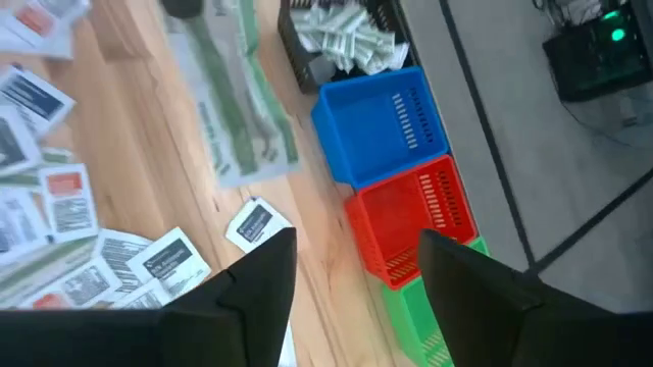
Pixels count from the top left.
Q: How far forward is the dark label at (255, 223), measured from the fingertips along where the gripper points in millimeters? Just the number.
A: 211
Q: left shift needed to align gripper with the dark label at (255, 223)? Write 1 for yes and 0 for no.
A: 1
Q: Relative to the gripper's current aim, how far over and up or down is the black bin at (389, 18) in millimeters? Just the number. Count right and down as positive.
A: 67, -105
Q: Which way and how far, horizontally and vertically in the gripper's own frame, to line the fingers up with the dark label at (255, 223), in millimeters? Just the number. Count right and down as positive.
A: -85, 103
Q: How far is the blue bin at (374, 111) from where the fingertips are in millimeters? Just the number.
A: 351
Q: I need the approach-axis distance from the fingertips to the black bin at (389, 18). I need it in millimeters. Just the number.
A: 370
